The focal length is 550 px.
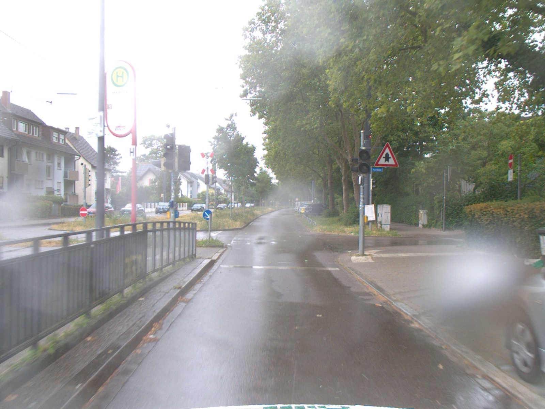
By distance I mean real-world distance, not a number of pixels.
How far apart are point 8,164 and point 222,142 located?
82.2 ft

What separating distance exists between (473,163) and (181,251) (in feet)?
75.7

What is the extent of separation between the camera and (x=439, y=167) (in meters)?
31.3

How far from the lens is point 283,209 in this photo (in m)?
32.1

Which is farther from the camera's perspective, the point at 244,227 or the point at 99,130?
the point at 244,227

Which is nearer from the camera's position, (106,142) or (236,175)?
(106,142)

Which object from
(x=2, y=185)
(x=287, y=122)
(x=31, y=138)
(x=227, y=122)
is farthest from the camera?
(x=31, y=138)

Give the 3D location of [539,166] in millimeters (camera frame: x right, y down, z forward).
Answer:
(14405, -1972, 29521)

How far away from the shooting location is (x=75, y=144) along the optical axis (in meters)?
74.5

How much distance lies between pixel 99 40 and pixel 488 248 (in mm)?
14295

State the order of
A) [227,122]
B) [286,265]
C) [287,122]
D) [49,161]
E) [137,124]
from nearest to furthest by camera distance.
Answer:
[137,124] < [286,265] < [227,122] < [287,122] < [49,161]

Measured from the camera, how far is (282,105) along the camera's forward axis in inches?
1679

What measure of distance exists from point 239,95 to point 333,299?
101 ft

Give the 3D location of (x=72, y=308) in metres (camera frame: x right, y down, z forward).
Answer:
(-1.99, 0.99, 5.48)

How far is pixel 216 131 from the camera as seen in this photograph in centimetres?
3162

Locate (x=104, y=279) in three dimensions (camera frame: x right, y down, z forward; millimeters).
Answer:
(-2013, 861, 6626)

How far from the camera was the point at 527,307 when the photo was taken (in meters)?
5.01

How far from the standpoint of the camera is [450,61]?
9005 millimetres

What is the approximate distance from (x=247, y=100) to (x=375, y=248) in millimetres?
21579

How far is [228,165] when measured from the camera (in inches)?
1470

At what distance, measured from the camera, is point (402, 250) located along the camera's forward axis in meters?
17.5

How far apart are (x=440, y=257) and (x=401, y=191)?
1143 inches

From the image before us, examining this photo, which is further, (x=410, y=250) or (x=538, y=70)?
(x=410, y=250)
